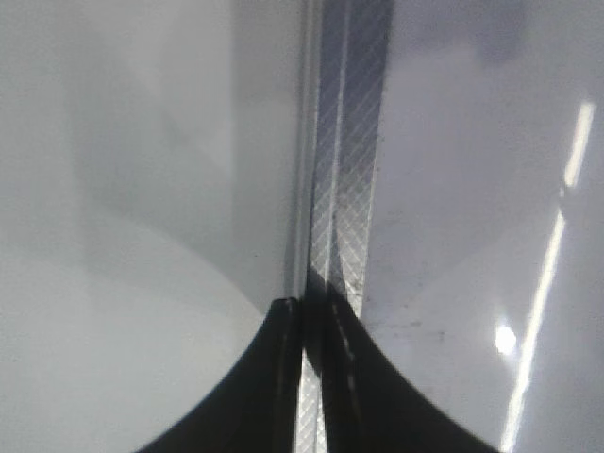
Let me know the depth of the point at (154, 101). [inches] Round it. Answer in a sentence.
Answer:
The range from the camera to the point at (154, 101) is 4 in.
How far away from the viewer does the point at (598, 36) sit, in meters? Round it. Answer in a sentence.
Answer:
The point at (598, 36) lies at roughly 0.12 m from the camera.
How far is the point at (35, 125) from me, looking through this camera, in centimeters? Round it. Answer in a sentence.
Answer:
Along the camera's viewing axis, the point at (35, 125) is 10 cm out.
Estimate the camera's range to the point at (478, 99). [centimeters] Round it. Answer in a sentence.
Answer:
Measured from the camera, the point at (478, 99) is 12 cm away.
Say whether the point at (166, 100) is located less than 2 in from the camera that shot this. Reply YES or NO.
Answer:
NO.
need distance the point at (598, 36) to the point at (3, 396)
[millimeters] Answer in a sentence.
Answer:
The actual distance between the point at (598, 36) and the point at (3, 396) is close to 175 mm.
